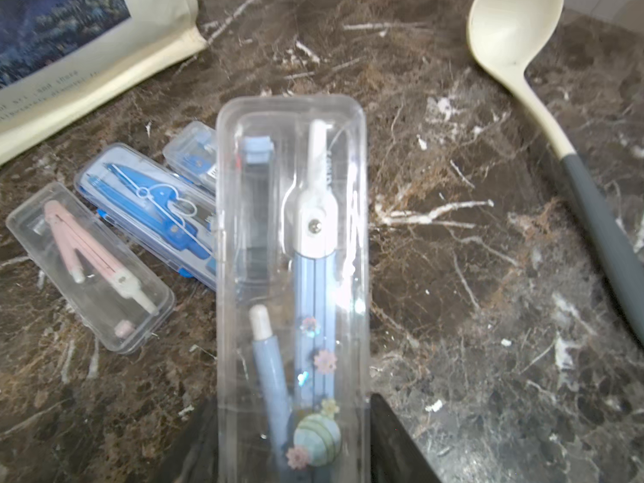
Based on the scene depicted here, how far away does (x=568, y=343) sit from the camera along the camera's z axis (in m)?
0.18

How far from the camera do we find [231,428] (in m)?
0.07

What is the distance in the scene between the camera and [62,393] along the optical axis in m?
0.15

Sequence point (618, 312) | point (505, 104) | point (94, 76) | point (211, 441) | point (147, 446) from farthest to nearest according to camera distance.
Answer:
point (505, 104) > point (94, 76) > point (618, 312) > point (147, 446) > point (211, 441)

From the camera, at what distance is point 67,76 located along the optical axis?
8.39 inches

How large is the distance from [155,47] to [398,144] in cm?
23.9

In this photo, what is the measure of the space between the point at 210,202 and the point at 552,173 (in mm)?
256

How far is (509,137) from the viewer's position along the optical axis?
0.26 meters

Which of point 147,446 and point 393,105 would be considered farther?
point 393,105

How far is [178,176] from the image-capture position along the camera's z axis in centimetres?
20.6

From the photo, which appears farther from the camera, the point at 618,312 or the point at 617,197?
the point at 617,197

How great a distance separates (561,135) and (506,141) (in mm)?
33

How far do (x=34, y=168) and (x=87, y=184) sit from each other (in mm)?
74

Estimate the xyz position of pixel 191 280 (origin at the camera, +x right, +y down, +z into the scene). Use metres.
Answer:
(-0.089, 0.025, 0.187)

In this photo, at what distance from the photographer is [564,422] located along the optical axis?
0.17m

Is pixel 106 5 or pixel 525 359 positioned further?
pixel 106 5

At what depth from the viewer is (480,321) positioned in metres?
0.19

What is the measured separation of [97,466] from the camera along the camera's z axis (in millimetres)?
141

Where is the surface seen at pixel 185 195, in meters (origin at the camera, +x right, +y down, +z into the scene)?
(-0.099, -0.031, 0.200)

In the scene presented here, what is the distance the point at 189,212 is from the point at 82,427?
0.434 feet

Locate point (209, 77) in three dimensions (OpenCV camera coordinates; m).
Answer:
(-0.112, -0.151, 0.278)

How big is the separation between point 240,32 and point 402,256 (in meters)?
0.29

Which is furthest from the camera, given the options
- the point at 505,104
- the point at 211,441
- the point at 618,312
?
the point at 505,104
